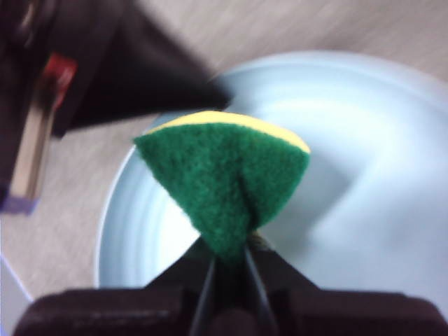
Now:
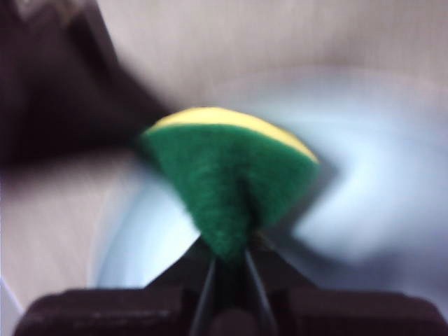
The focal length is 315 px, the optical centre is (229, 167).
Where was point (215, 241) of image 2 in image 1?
on the gripper
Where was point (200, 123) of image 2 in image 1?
moved
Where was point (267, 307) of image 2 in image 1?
on the gripper
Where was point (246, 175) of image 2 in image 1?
moved
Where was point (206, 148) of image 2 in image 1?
moved
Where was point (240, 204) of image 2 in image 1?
moved
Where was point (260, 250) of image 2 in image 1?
on the gripper
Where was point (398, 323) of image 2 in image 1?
on the gripper
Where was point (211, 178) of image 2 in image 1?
moved
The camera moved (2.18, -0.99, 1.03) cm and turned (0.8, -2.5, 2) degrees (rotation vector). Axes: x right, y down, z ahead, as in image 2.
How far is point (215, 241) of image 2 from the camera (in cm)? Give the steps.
Match in image 1: it moves with the camera, so can't triangulate
Estimated depth: about 10.5 cm
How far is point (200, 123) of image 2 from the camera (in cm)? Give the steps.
Match in image 1: it moved, so can't triangulate
Estimated depth: about 15.4 cm
